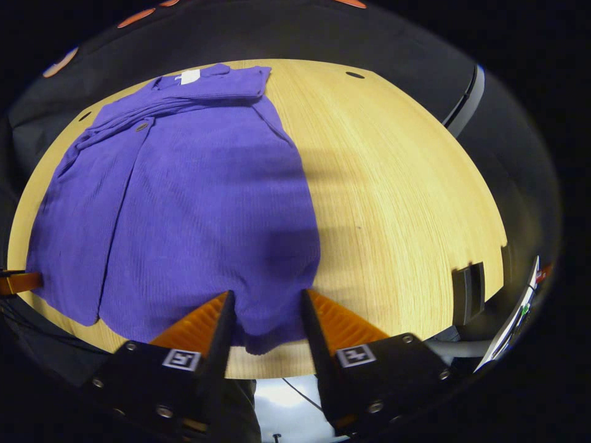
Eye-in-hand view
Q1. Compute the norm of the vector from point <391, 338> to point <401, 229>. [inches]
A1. 5.0in

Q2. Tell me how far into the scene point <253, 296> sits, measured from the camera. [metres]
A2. 0.127m

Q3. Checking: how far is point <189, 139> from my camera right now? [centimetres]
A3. 17.8cm

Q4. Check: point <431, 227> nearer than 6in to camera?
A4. No

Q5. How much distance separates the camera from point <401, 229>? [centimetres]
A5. 17.5cm

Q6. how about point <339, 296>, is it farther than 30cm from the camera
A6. No

